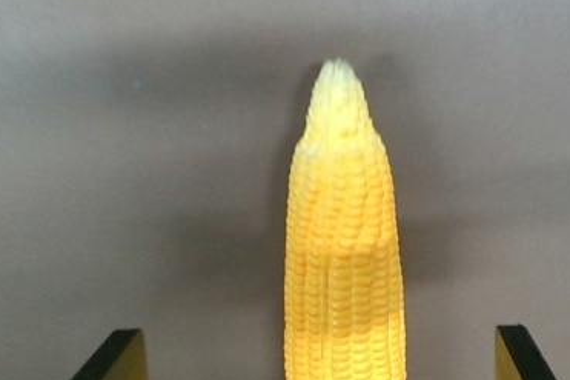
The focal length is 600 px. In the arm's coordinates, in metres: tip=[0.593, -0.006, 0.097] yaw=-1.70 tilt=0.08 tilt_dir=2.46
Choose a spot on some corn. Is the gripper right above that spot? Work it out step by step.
Corn: at (343, 291)
Spot straight below the gripper: (336, 256)
Gap right in the picture ≈ 0.002 m
Gap up in the picture ≈ -0.014 m
Picture right, in the arm's axes = (cos(yaw), sin(yaw)) = (cos(-1.70), sin(-1.70)) = (-0.129, -0.992)
Picture up, in the arm's axes = (-sin(yaw), cos(yaw)) = (0.992, -0.129)
Move = gap right · picture right + gap up · picture up = 0.002 · (-0.129, -0.992) + (-0.014) · (0.992, -0.129) = (-0.014, 0.000) m
Target = tip + move = (0.593, -0.006) + (-0.014, 0.000) = (0.579, -0.006) m
Length of the move = √((-0.014)² + 0.000²) = 0.014 m
Lined up (within 0.02 m)? 0.014 < 0.02, so yes
